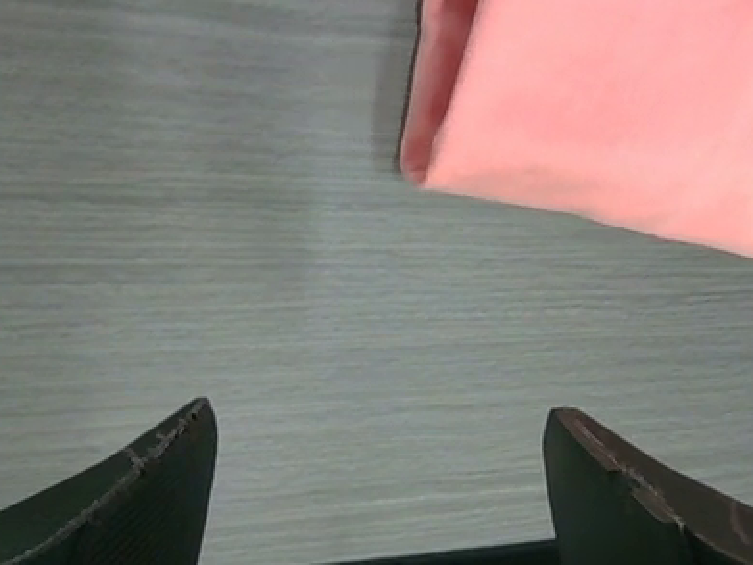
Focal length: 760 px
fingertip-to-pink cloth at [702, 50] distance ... 9 inches
